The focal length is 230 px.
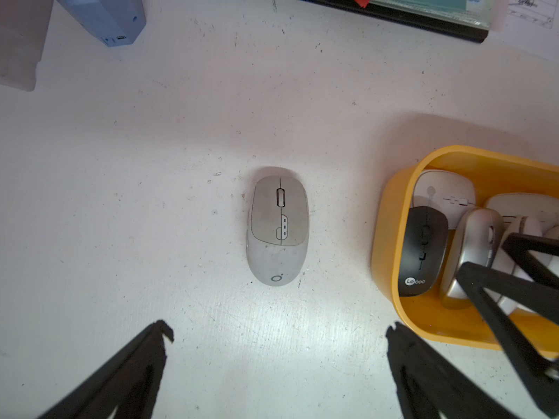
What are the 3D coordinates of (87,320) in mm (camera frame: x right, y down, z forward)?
(-200, 108, 243)

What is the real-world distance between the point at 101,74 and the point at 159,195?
0.130m

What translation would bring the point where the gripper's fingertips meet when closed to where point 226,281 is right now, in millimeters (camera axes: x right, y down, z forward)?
(-56, 25, 159)

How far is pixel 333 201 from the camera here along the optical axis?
0.265 metres

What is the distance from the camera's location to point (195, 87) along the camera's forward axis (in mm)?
246

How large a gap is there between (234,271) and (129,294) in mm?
113

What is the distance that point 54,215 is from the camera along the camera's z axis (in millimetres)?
236

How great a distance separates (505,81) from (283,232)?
1.041 feet

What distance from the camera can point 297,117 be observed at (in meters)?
0.258

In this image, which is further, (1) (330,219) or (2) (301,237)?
(1) (330,219)

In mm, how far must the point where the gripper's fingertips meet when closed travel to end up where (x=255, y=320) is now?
178

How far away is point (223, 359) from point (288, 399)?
3.33 inches

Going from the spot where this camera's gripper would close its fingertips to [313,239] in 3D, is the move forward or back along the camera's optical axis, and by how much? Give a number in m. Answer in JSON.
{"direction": "forward", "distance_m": 0.168}

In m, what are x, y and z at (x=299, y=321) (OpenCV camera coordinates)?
(0.023, 0.117, 0.265)

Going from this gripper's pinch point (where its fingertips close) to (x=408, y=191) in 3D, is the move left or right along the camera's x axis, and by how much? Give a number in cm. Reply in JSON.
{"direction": "right", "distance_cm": 11.2}

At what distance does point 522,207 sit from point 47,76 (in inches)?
20.23

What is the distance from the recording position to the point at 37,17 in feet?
0.712

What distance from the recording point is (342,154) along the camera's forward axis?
10.40 inches

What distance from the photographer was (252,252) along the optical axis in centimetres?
22.4

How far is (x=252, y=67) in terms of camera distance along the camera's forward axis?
252 mm

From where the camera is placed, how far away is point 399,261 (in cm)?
20.5

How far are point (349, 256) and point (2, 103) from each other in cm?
38.9

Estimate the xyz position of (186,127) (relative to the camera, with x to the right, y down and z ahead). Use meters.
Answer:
(-0.099, -0.082, 0.247)

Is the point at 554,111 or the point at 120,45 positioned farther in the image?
the point at 554,111
